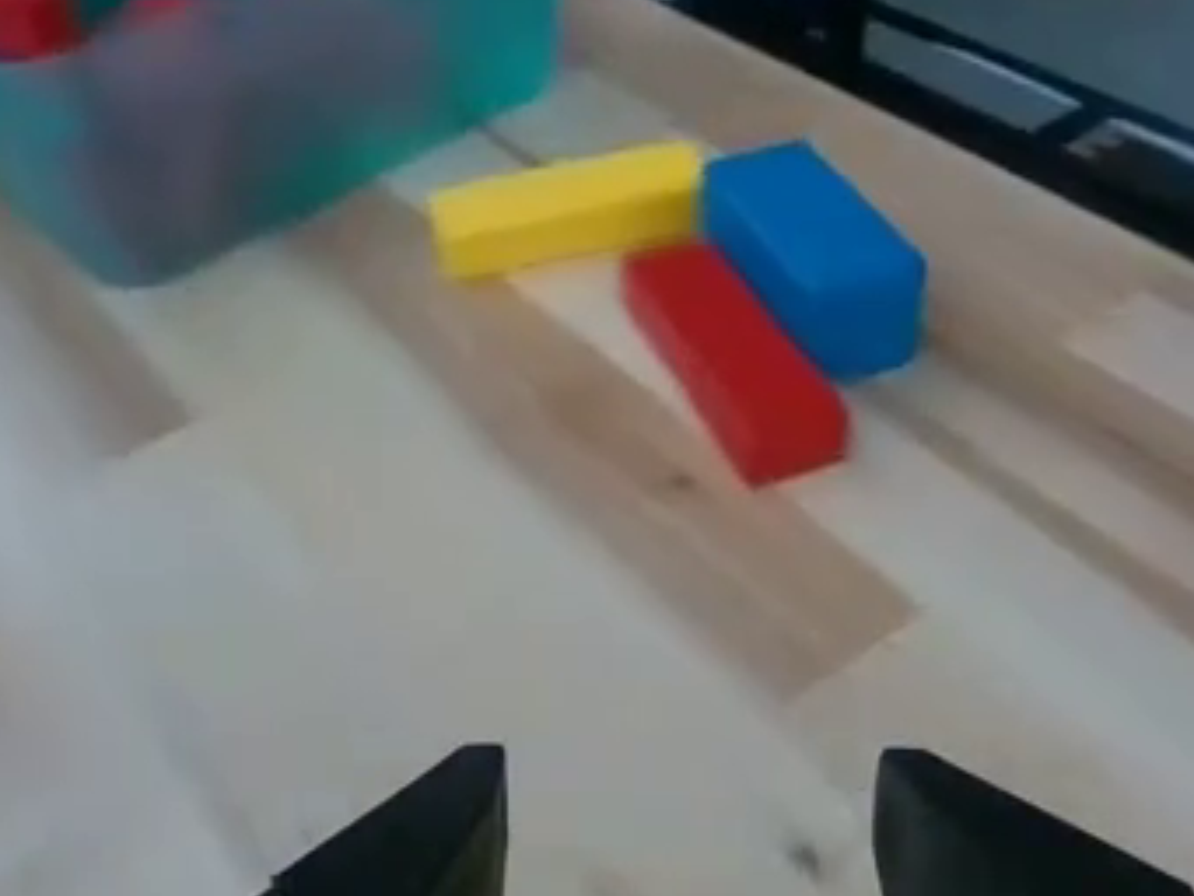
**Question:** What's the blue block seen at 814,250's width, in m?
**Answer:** Close to 0.035 metres.

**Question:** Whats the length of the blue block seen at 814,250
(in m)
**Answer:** Somewhere around 0.070 metres.

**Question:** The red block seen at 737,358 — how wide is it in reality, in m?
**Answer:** About 0.027 metres across.

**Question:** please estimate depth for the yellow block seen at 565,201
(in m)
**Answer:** Roughly 0.307 metres.

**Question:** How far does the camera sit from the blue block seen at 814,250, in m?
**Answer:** The camera is 0.262 metres from the blue block seen at 814,250.

